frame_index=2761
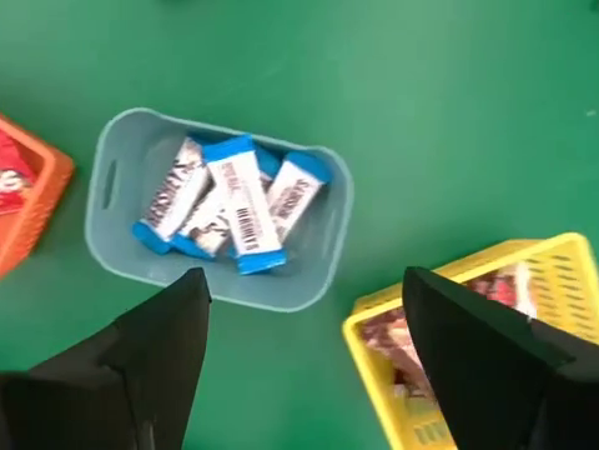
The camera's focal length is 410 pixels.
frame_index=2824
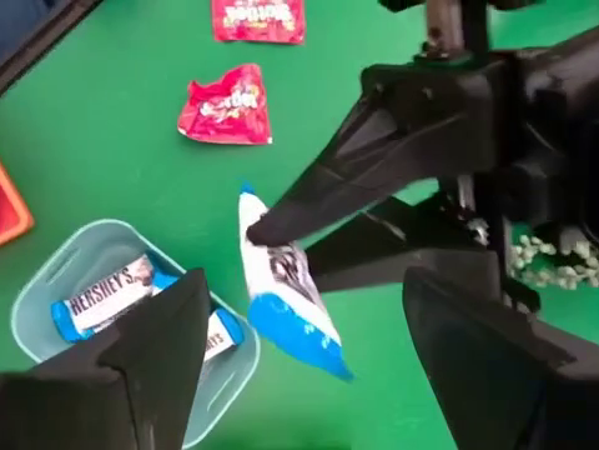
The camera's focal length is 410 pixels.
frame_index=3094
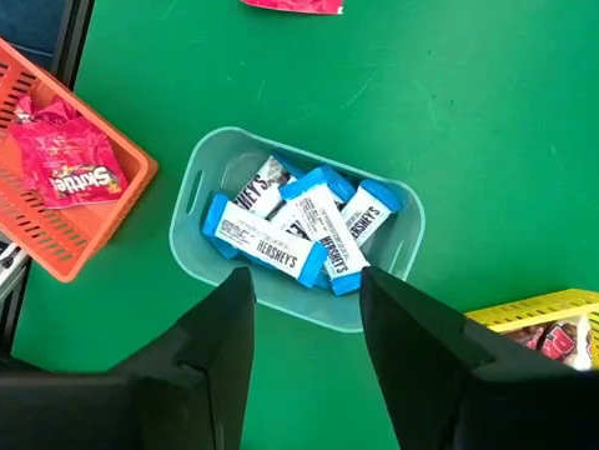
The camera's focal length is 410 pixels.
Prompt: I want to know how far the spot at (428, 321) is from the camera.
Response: Around 76 mm

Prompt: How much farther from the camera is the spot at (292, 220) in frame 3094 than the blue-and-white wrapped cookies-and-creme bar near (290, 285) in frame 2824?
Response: 189 mm

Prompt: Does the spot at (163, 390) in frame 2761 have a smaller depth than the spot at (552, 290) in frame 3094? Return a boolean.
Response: True

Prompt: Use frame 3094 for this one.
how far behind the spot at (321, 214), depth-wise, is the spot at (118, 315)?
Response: Around 56 mm

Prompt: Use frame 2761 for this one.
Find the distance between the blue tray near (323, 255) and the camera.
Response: Around 271 mm

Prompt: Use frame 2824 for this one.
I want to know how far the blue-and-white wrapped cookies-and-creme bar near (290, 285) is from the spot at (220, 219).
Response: Around 245 mm

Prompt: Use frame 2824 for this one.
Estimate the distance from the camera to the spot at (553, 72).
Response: Around 125 mm

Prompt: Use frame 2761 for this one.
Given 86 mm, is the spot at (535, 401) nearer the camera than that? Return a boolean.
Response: True

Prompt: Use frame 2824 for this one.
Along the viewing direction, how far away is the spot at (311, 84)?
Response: Around 380 mm

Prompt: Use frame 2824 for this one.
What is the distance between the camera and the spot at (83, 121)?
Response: Around 321 mm

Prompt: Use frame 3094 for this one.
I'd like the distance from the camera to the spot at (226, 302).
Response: Around 82 mm

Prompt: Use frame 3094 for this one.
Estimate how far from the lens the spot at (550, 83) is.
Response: Around 296 mm

